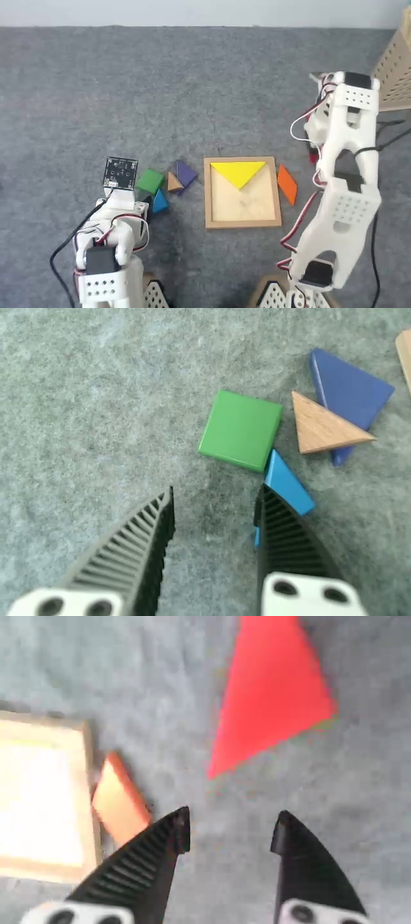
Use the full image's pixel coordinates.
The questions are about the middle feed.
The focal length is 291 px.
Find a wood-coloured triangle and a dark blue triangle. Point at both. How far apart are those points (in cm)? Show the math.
Wood-coloured triangle: at (322, 426), depth ≈ 12.7 cm
Dark blue triangle: at (350, 388), depth ≈ 13.6 cm
Gap across the image ≈ 2.5 cm
Depth gap = 13.6 - 12.7 = 0.9 cm
Straight-line distance = sqrt(gap across the image^2 + depth gap^2) = sqrt(2.5^2 + 0.9^2) = 2.7 cm
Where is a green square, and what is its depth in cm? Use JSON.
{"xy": [241, 430], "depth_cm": 13.6}
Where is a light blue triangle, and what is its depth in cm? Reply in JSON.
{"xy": [288, 488], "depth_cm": 12.7}
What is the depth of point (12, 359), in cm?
16.3
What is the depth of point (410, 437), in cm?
13.9
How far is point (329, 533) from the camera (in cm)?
13.3
